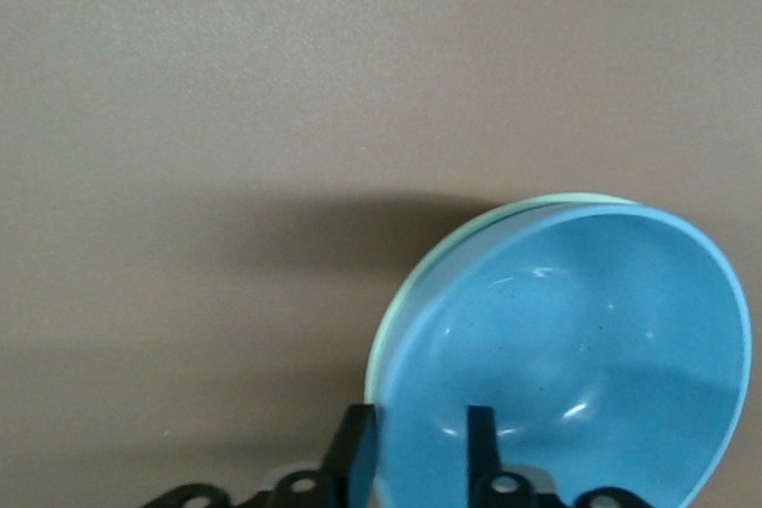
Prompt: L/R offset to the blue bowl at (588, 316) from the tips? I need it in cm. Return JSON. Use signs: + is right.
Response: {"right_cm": 6}

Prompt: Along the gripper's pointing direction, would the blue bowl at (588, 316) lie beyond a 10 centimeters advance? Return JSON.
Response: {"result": false}

